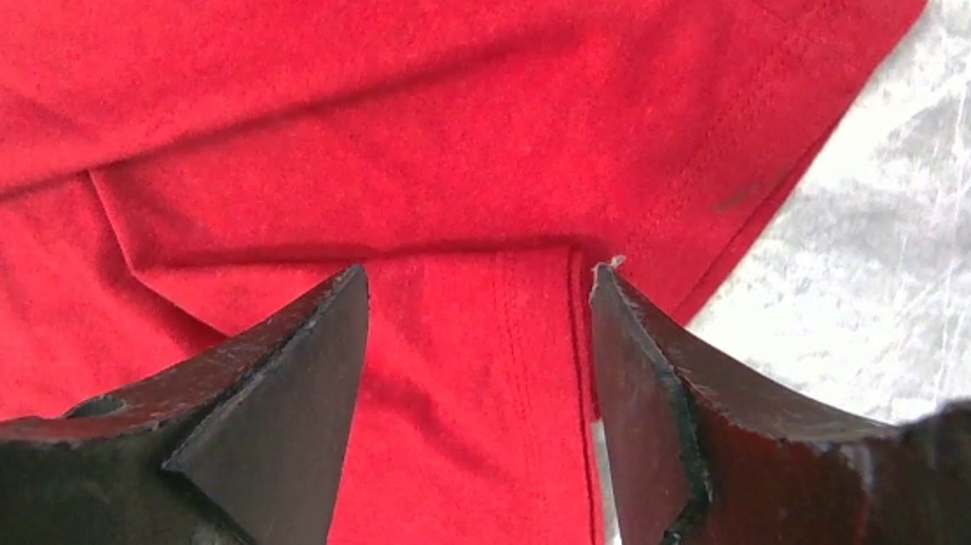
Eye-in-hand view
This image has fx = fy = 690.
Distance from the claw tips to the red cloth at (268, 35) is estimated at 13 centimeters.
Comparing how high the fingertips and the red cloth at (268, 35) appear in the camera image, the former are lower.
